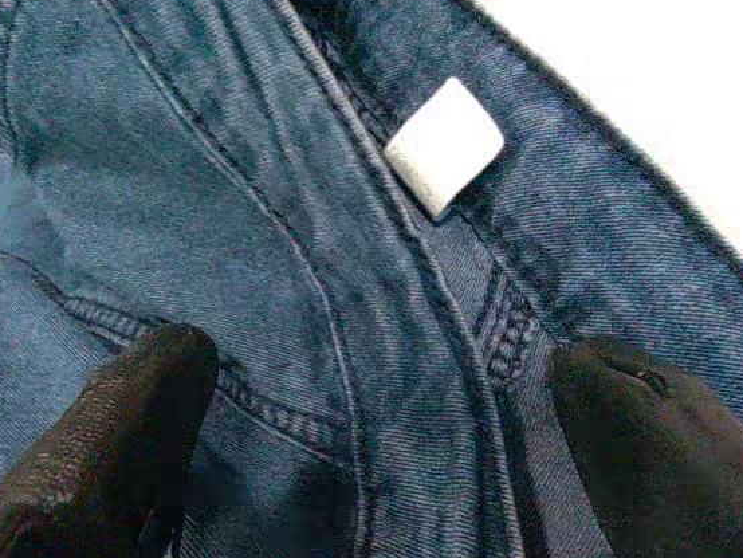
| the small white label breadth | 2.0 centimetres. |
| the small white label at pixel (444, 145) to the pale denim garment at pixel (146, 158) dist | 6.8 centimetres. |
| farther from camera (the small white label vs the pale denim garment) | The pale denim garment. |
